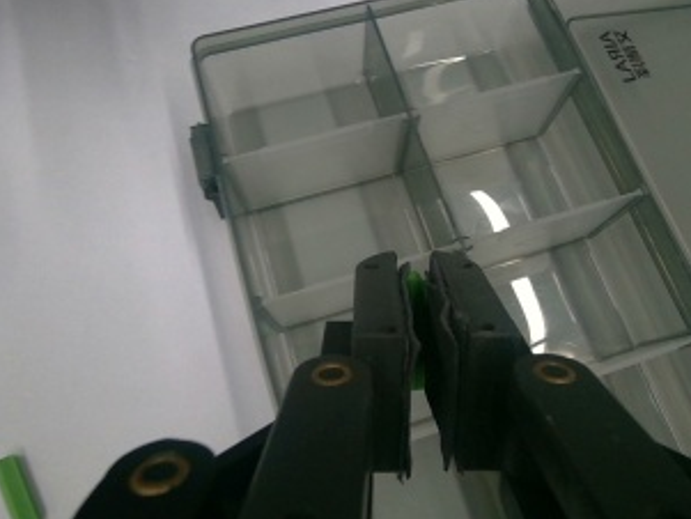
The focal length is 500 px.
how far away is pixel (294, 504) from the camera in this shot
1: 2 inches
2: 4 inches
1
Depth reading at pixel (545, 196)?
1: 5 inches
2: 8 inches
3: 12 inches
2
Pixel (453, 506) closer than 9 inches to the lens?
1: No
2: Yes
2
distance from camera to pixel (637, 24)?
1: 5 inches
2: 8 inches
2
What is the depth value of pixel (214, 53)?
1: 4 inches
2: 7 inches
2
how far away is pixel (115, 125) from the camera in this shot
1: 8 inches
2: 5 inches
1
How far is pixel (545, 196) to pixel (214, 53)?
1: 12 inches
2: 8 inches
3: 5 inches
3
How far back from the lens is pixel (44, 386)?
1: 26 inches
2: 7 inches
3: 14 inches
2
